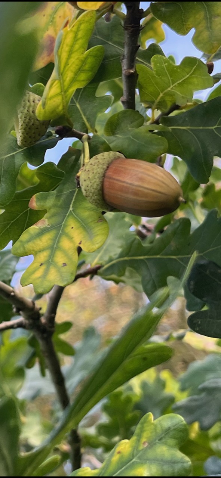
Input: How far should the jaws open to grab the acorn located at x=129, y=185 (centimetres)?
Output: 1.6
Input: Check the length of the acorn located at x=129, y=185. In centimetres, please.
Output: 3.1
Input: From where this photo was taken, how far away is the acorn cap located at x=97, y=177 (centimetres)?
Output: 16.7
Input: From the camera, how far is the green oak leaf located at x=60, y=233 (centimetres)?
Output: 17.6
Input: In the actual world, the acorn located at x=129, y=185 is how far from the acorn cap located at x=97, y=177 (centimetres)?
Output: 1.2
